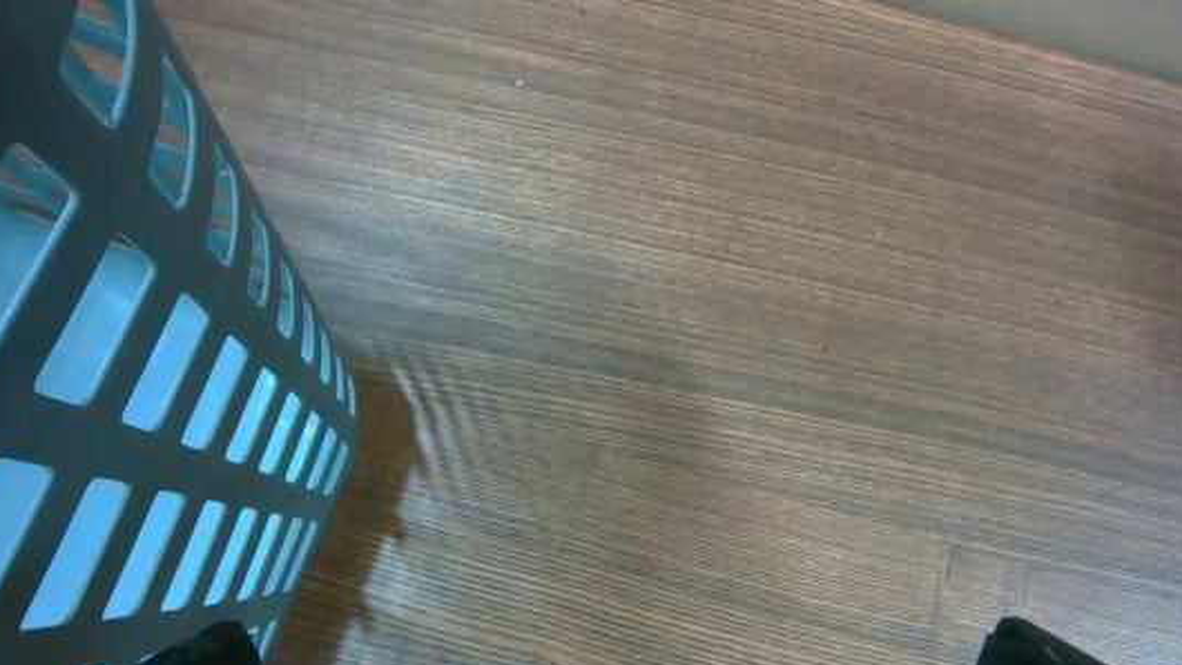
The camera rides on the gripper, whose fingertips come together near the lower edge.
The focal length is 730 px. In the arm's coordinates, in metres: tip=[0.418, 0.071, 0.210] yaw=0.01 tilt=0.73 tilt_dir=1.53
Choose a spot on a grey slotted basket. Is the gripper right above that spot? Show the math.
Grey slotted basket: pixel (134, 382)
Spot straight below the gripper: (594, 622)
Error right in the image ≈ -0.088 m
Error up in the image ≈ 0.045 m
Image right, in the arm's axes = (cos(yaw), sin(yaw)) = (cos(0.01), sin(0.01)) = (1.000, 0.010)
Image up, in the arm's axes = (-sin(yaw), cos(yaw)) = (-0.010, 1.000)
Move = error right * image right + error up * image up = -0.088 * (1.000, 0.010) + 0.045 * (-0.010, 1.000) = (-0.088, 0.044) m
Goal = tip + move = (0.418, 0.071) + (-0.088, 0.044) = (0.330, 0.115) m
Length of the move = sqrt((-0.088)^2 + 0.044^2) = 0.098 m
Lined up (within 0.02 m)? 0.098 >= 0.02, so no
